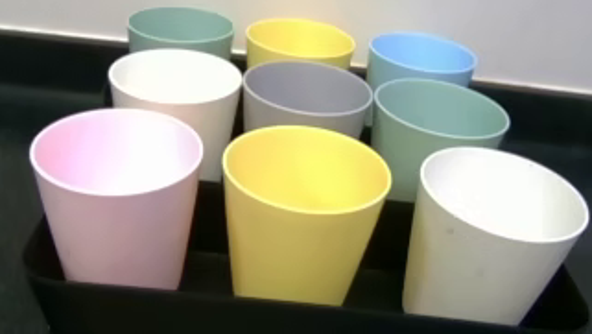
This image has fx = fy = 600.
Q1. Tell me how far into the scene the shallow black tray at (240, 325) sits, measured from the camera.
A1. 264 mm

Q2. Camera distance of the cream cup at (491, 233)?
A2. 243 mm

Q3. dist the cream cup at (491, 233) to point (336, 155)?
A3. 85 mm

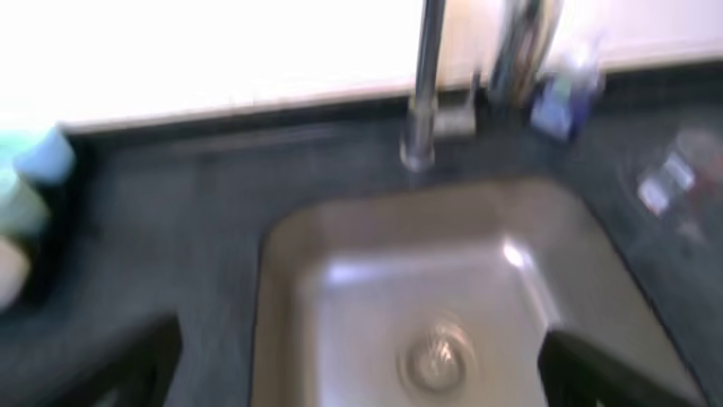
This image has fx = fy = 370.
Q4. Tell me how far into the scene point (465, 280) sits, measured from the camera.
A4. 418 mm

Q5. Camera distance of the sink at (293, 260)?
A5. 443 mm

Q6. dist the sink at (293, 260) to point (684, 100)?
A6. 625 mm

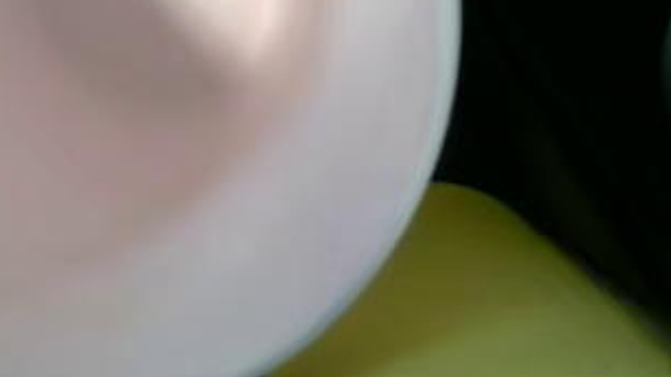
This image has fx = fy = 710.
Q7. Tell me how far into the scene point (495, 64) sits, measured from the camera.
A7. 149 mm

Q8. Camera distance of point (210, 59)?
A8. 130 mm

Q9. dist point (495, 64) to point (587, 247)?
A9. 46 mm

